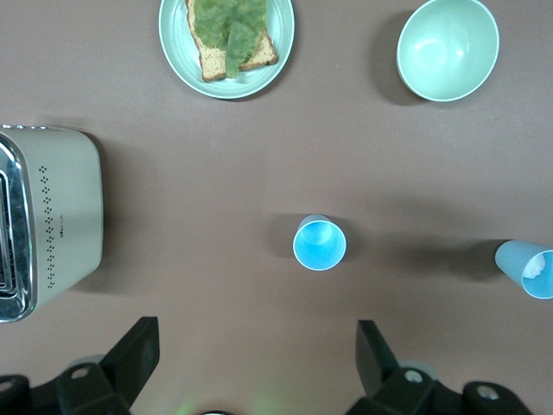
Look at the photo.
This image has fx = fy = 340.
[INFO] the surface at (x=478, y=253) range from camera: 568 mm
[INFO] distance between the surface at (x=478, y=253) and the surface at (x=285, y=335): 367 mm
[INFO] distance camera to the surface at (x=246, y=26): 468 mm
